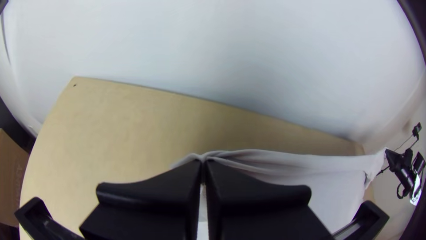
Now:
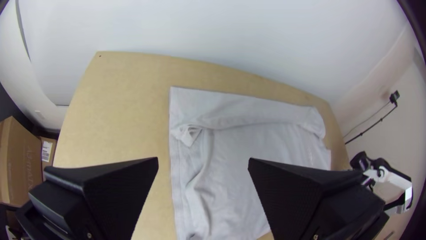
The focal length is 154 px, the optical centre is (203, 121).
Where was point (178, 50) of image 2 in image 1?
[201, 83]
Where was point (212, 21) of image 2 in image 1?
[269, 36]
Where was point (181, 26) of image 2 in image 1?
[211, 41]
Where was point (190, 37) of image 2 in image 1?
[225, 62]
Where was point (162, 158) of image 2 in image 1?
out of view
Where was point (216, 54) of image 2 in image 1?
[262, 94]
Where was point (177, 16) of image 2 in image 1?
[205, 19]
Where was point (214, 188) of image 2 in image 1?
out of view
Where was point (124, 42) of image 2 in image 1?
[110, 63]
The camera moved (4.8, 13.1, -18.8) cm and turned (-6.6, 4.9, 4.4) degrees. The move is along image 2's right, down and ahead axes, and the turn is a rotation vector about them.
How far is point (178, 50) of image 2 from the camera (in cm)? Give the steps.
Same point in image 1: (201, 83)
Lens distortion: too large to triangulate
Depth ~ 45.7 cm
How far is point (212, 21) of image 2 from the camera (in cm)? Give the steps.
Same point in image 1: (269, 36)
Lens distortion: too large to triangulate
Depth ~ 37.7 cm
